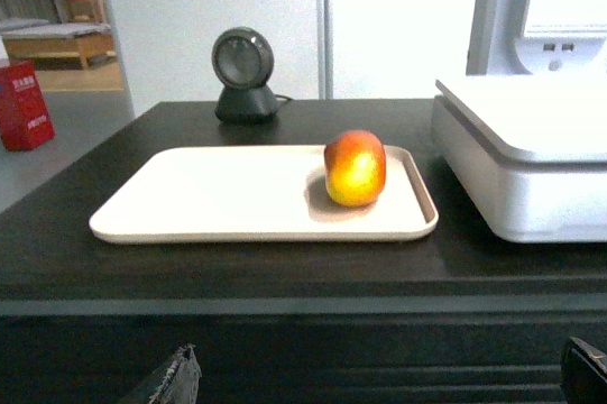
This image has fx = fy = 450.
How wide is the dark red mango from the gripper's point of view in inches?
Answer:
The dark red mango is roughly 2.2 in across.
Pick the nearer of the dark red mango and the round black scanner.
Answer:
Of the two, the dark red mango and the round black scanner, the one nearest the camera is the dark red mango.
